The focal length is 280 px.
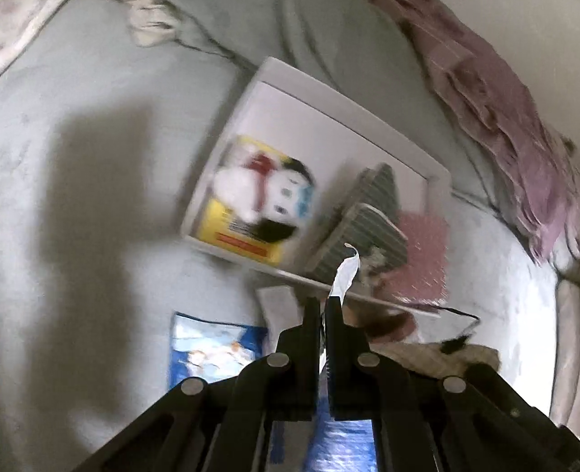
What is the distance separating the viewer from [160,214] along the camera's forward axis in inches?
8.23

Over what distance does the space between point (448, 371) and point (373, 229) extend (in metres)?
0.14

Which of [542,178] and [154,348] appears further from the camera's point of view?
[542,178]

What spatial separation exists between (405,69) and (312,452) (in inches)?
16.28

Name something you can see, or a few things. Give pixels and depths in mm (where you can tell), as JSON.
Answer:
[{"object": "yellow packet", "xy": [228, 228], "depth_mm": 206}, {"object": "cream wall", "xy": [518, 11]}]

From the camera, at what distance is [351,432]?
0.703 feet

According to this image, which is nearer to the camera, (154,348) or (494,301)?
(154,348)

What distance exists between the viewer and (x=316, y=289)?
8.95 inches

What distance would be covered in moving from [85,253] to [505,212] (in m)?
0.63

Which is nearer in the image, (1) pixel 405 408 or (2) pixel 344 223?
(1) pixel 405 408

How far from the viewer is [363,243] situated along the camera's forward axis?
0.741 ft

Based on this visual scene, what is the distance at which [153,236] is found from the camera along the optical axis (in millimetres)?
203

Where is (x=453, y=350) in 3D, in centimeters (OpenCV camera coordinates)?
(8.5, 6.2, 12.0)

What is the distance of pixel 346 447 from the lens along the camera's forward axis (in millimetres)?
206

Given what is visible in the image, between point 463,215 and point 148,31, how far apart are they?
0.52 metres

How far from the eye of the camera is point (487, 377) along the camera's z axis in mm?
104

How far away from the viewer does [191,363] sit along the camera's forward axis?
0.610 ft

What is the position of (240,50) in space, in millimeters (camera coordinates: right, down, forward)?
(-60, -203, 255)
